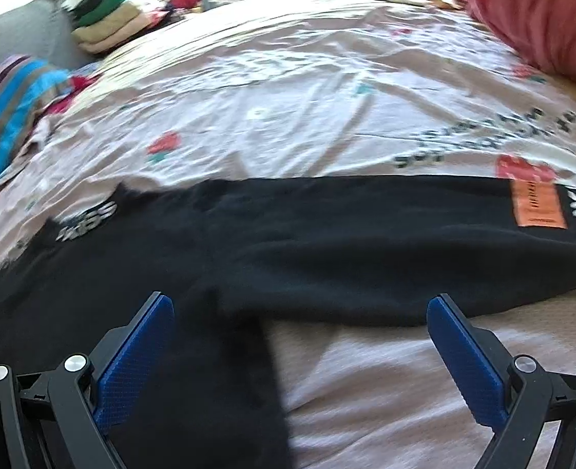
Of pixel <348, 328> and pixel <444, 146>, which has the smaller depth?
Pretty sure it's pixel <348, 328>.
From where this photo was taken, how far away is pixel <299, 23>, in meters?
0.599 metres or so.
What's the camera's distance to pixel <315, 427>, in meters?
0.150 metres from the camera.
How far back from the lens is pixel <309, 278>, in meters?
0.211 metres.
